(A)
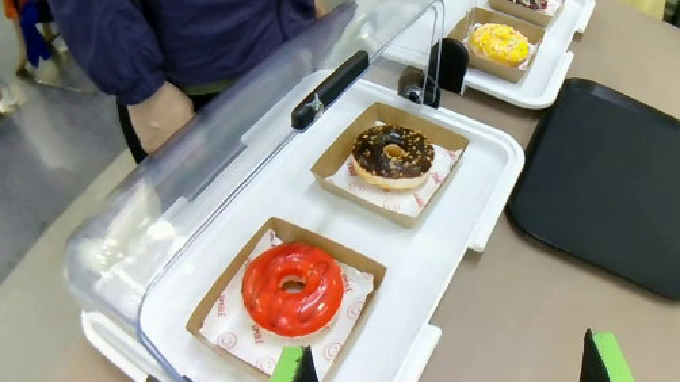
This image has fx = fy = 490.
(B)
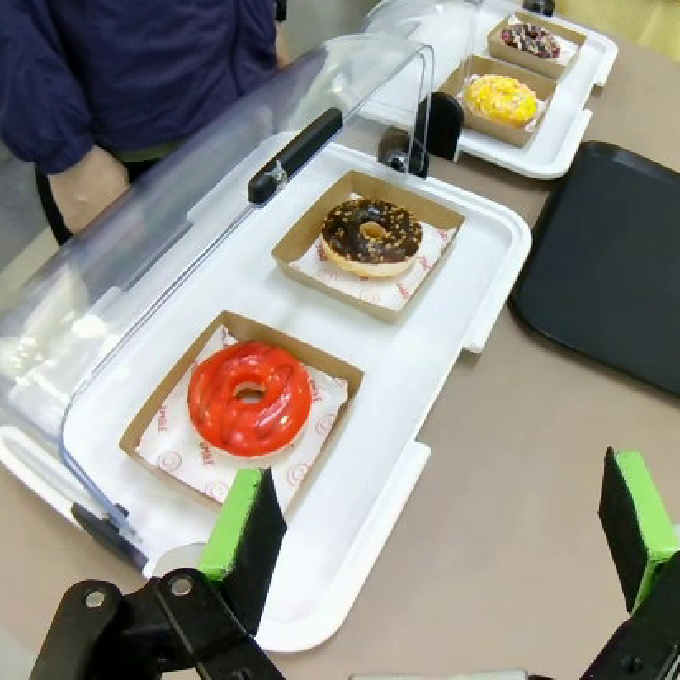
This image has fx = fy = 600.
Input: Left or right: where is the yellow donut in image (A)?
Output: right
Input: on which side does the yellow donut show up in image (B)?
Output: right
